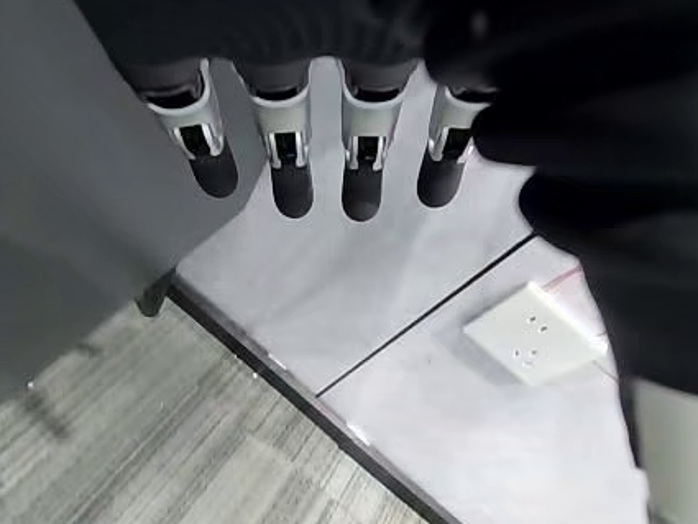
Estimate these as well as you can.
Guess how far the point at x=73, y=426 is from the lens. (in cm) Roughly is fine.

57

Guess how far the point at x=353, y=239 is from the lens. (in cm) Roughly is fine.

48

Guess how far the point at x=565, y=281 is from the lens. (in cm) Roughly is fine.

39

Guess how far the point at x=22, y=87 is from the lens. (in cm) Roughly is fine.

16

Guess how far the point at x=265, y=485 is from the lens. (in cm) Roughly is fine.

64

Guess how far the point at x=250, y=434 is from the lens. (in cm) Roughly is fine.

67

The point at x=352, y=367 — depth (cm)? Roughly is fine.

59

